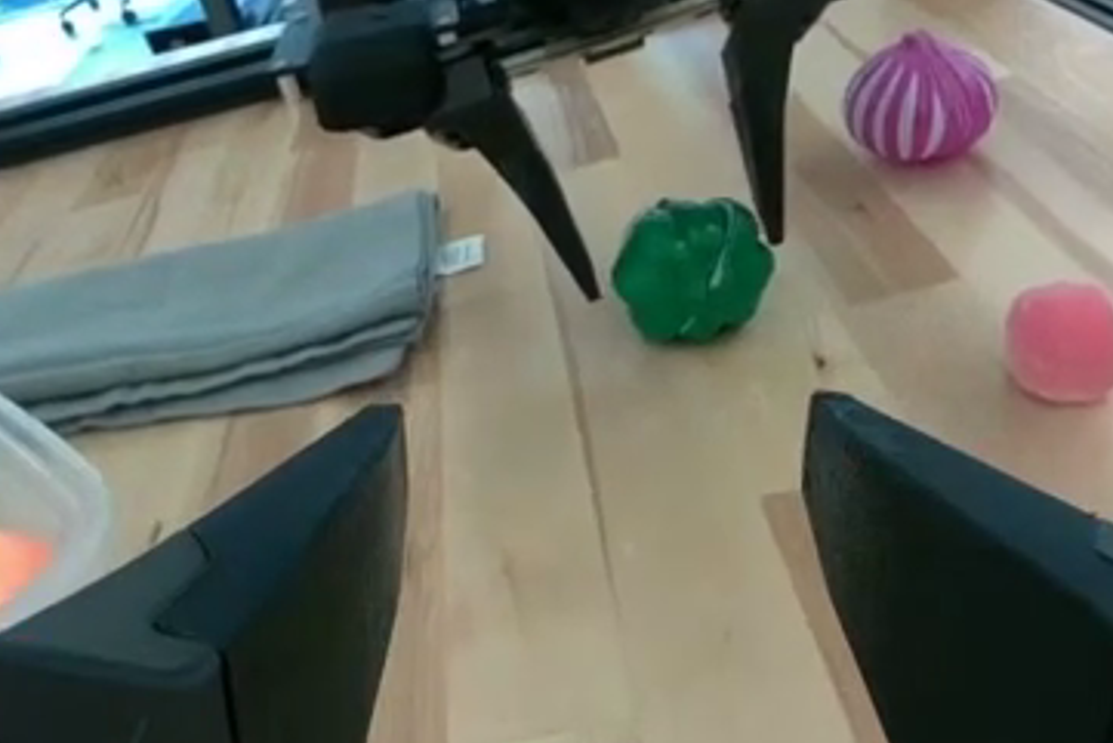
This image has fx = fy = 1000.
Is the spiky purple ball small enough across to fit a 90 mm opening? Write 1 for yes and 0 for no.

1

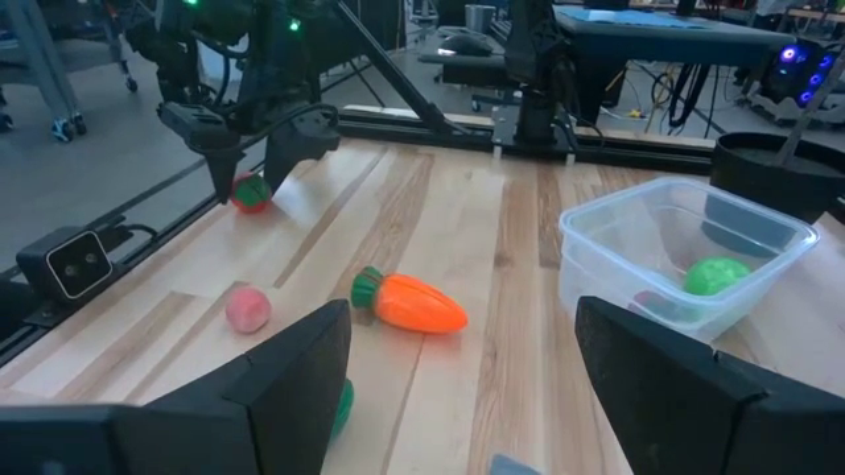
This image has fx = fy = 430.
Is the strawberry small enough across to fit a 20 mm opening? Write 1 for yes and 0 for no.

0

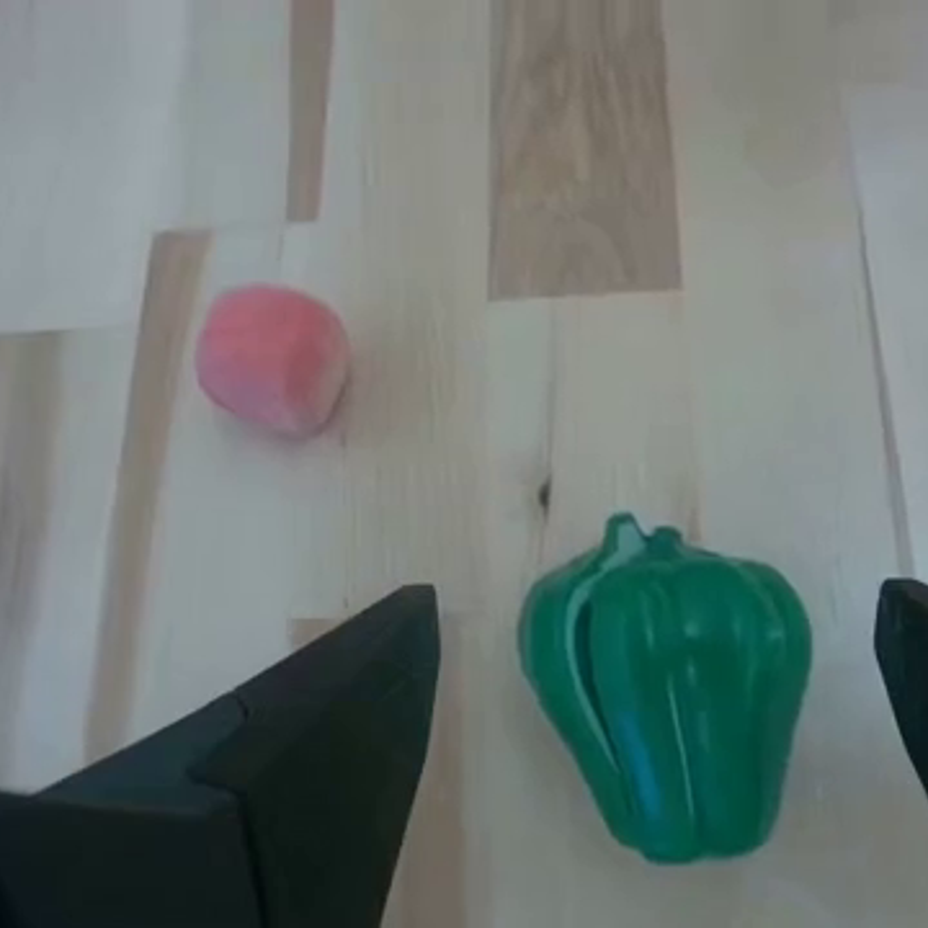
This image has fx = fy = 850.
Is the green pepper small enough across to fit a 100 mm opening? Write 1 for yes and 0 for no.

1

